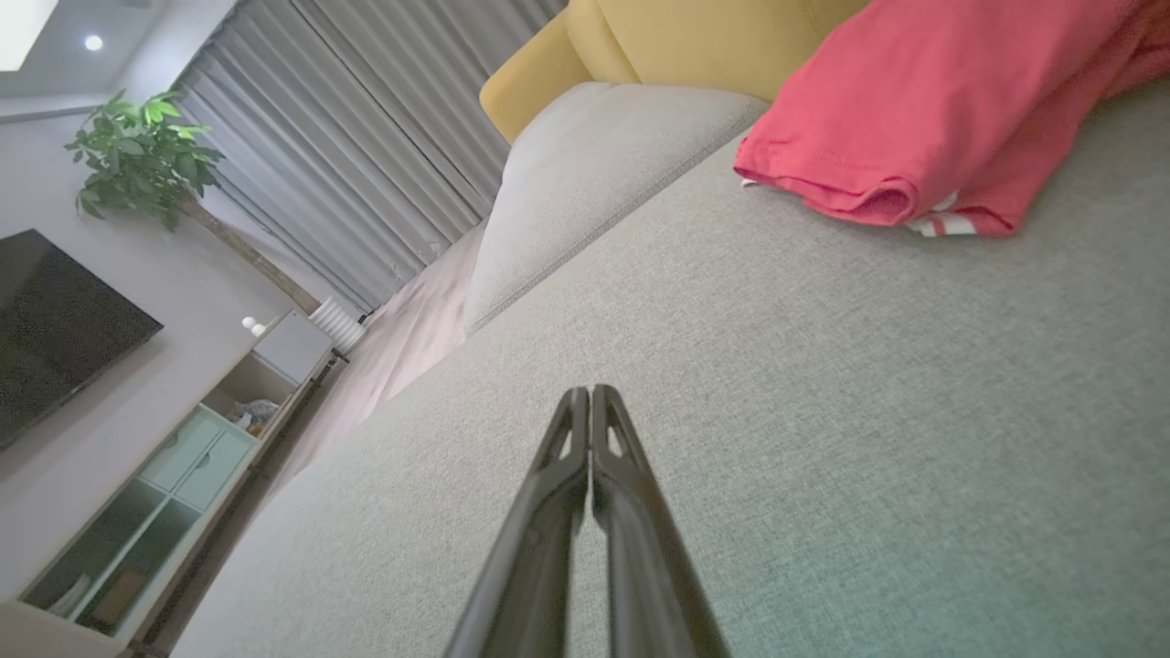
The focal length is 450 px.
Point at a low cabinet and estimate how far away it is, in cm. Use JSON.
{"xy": [183, 457], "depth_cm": 186.6}
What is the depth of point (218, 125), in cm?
312.3
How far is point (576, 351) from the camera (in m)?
0.292
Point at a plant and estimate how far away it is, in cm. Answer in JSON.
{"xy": [137, 152], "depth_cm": 238.4}
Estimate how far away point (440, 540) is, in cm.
25.4
